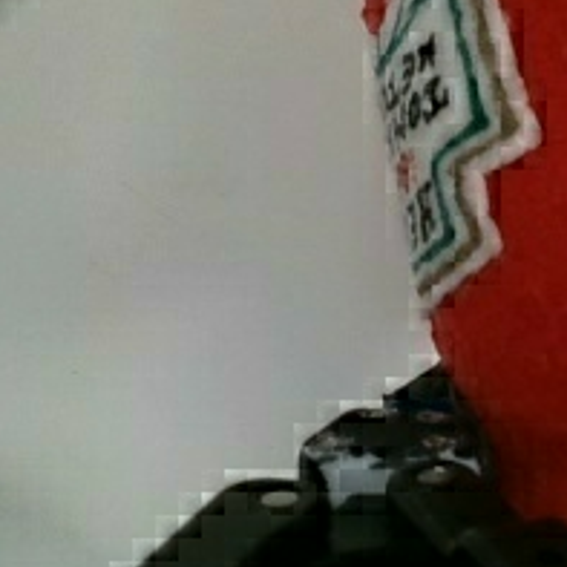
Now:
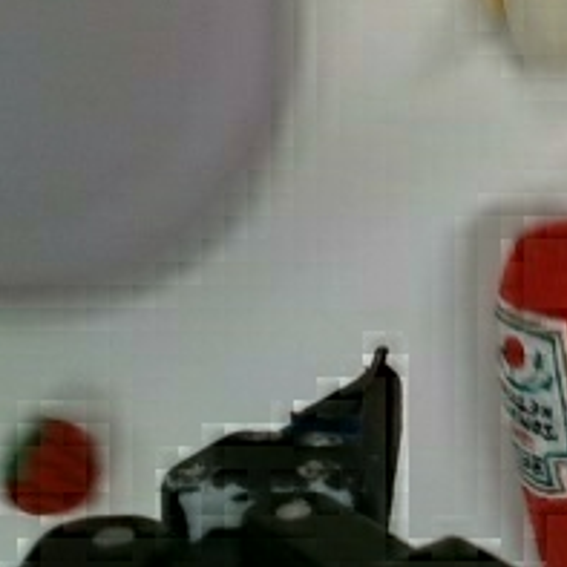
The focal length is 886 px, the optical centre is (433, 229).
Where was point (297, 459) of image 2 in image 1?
on the gripper
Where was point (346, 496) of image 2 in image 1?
on the gripper
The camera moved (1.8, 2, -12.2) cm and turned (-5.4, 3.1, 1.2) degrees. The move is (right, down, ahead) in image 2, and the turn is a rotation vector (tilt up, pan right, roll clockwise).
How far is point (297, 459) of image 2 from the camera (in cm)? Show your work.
Same point in image 1: it moves with the camera, so can't triangulate
Estimated depth ≈ 11.5 cm
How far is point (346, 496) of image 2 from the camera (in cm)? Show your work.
Same point in image 1: it moves with the camera, so can't triangulate
Estimated depth ≈ 10.8 cm
